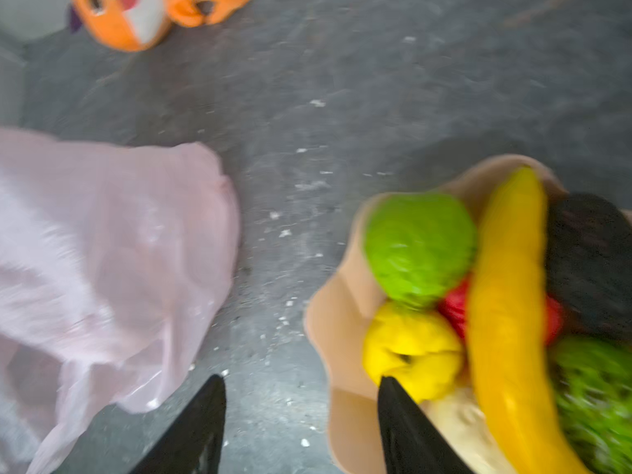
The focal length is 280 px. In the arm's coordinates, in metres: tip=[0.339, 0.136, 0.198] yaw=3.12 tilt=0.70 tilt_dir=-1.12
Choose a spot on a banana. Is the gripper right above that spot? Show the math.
Banana: pixel (510, 304)
Spot straight below the gripper: (365, 325)
Error right in the image: about 0.085 m
Error up in the image: about 0.021 m
Image right, in the arm's axes = (cos(yaw), sin(yaw)) = (cos(3.12), sin(3.12)) = (-1.000, 0.022)
Image up, in the arm's axes = (-sin(yaw), cos(yaw)) = (-0.022, -1.000)
Move = error right * image right + error up * image up = 0.085 * (-1.000, 0.022) + 0.021 * (-0.022, -1.000) = (-0.085, -0.019) m
New position = tip + move = (0.339, 0.136) + (-0.085, -0.019) = (0.254, 0.117) m
Length of the move = sqrt((-0.085)^2 + (-0.019)^2) = 0.087 m
Lined up (within 0.02 m)? 0.087 >= 0.02, so no
